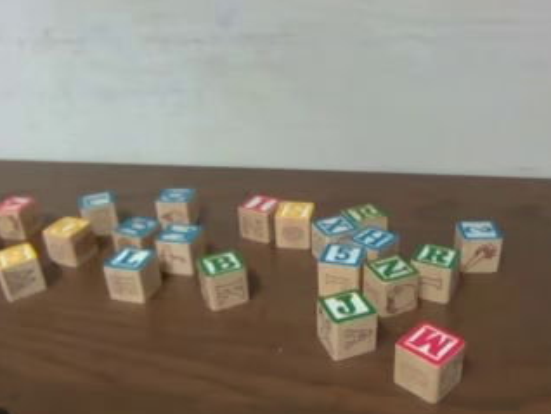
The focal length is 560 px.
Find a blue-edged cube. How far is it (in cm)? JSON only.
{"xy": [134, 279], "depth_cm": 41.2}
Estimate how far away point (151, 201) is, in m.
0.579
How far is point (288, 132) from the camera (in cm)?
61.6
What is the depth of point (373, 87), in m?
0.574
